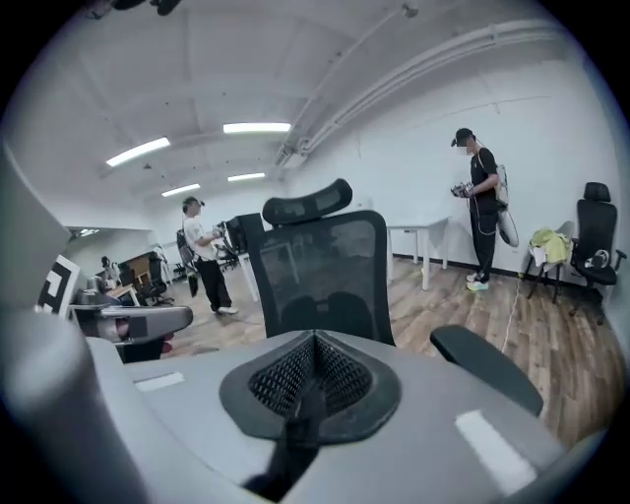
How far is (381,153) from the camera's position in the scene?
2.291m

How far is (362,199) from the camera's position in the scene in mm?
3009

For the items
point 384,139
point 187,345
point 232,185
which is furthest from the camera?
point 232,185

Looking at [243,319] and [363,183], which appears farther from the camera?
[363,183]

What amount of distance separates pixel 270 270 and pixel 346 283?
0.286 metres

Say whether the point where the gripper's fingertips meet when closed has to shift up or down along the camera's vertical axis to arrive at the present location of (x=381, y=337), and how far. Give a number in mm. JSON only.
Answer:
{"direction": "down", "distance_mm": 222}

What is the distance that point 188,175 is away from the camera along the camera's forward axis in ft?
11.967

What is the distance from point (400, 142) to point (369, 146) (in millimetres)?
667

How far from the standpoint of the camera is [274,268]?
1.802 feet

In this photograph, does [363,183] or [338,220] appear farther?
[363,183]

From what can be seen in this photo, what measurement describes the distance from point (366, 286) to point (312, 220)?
31.8cm

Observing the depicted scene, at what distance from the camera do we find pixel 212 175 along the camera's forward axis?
4.089 meters

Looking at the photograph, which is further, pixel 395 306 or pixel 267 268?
pixel 395 306

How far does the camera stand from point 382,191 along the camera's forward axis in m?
2.547

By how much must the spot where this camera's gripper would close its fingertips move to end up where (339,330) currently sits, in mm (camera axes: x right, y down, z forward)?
(89, 202, 354)

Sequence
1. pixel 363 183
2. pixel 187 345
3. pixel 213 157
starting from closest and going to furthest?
1. pixel 187 345
2. pixel 363 183
3. pixel 213 157

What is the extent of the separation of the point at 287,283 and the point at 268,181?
604.2cm

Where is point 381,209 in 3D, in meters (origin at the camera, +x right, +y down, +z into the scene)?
(1.303, -0.868, 2.690)

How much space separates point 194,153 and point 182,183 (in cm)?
146.1

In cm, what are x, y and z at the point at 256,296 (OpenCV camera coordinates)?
(-87.6, 65.1, 212.3)

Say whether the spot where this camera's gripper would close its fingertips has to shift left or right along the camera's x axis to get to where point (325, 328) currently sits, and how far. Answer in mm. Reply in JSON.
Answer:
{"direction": "right", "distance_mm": 44}

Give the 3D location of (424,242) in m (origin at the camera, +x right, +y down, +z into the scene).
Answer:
(1.194, -0.120, 1.396)

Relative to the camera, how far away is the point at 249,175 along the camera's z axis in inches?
169.34

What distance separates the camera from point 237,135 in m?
2.840

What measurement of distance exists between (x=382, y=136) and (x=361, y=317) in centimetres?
307.0

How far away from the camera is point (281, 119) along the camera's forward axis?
9.563 feet

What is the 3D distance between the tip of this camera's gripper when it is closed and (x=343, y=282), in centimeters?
40.1
